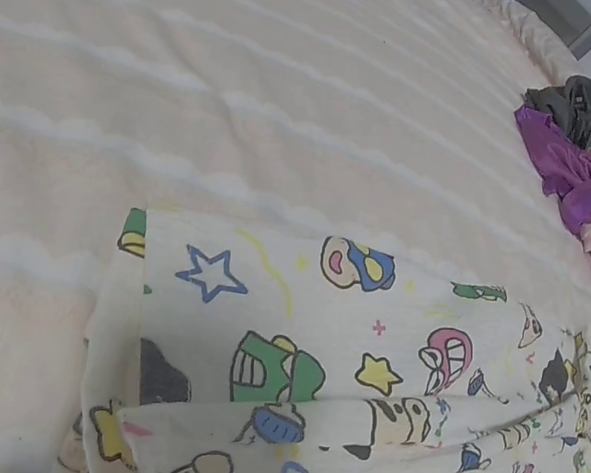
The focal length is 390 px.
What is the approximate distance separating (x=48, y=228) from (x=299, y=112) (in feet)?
0.650

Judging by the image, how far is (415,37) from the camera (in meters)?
0.545

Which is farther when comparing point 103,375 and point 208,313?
point 208,313

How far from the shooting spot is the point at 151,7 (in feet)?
0.887

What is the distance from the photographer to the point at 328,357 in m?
0.173

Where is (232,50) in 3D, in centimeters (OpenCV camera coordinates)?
(-4.1, -14.4, 28.8)

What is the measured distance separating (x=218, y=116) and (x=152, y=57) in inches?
2.52

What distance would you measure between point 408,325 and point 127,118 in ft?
0.630

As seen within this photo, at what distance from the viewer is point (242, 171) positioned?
0.738ft

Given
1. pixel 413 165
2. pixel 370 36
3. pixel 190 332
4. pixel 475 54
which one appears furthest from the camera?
pixel 475 54

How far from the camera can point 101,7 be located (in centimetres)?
24.2

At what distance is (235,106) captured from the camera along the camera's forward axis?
253 mm

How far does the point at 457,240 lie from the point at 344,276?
153 mm

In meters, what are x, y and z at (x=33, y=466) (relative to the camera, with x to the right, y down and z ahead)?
(-0.086, 0.082, 0.099)

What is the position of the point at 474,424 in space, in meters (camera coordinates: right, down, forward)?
(0.105, 0.098, 0.203)

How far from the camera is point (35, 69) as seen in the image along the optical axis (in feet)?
0.606

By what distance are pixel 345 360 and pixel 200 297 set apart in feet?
0.247

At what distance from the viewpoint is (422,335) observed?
0.709 ft

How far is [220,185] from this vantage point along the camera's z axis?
0.691 feet

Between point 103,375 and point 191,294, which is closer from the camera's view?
point 103,375

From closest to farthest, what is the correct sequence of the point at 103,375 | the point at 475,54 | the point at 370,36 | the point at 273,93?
the point at 103,375
the point at 273,93
the point at 370,36
the point at 475,54

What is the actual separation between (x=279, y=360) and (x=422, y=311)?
0.106 meters

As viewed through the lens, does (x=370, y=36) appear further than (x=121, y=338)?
Yes
